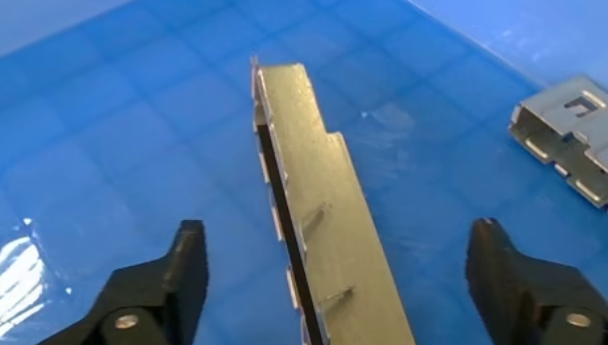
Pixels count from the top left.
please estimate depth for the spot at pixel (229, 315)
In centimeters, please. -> 17.4
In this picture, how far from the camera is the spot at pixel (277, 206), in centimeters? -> 19.6
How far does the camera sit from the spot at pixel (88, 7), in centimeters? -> 26.9
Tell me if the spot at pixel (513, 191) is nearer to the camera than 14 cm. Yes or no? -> No.
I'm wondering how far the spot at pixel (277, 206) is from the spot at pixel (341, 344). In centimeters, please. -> 6.9
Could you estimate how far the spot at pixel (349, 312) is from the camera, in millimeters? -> 142
